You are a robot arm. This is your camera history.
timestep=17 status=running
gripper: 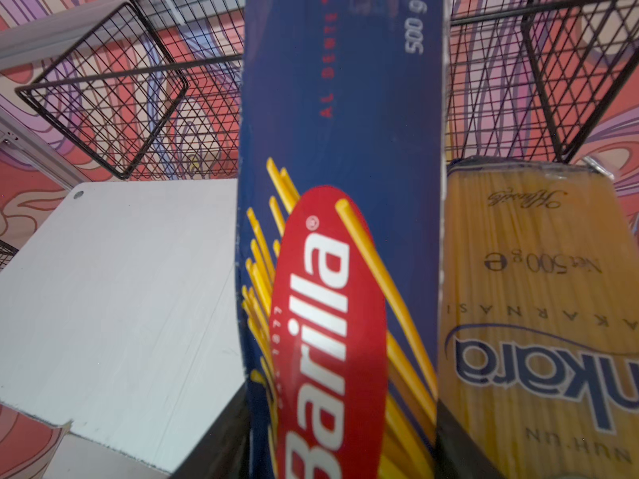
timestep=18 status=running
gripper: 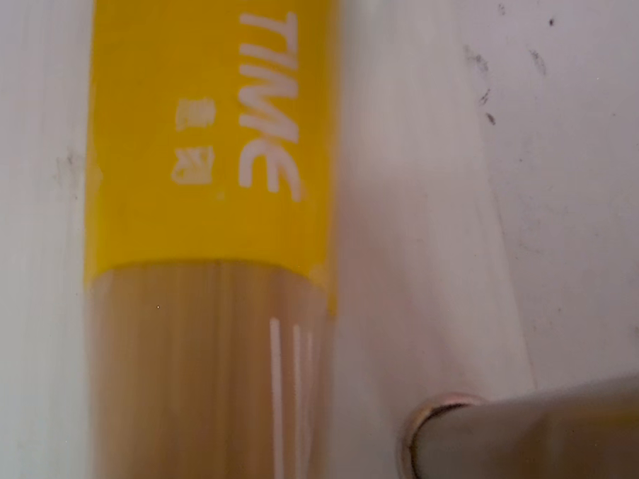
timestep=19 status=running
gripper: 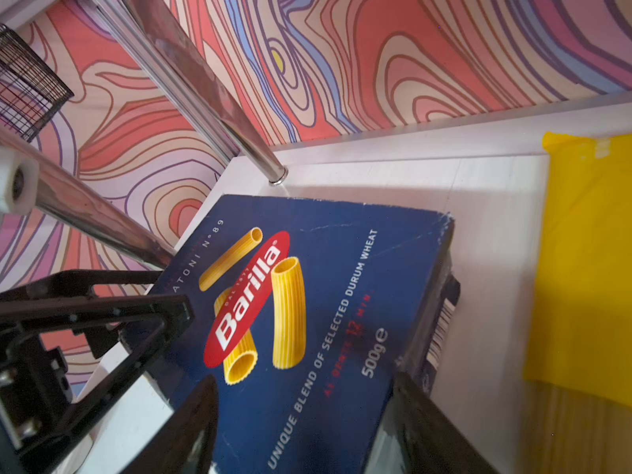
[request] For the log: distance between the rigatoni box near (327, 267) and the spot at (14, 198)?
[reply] 7.0 in
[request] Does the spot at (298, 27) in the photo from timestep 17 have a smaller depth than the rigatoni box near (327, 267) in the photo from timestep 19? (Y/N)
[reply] Y
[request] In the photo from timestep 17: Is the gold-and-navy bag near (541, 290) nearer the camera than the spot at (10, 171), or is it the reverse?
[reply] the gold-and-navy bag near (541, 290)
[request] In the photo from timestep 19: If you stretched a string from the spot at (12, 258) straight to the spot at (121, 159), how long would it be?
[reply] 9.0 in
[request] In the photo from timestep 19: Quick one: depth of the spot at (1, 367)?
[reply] 3.6 in
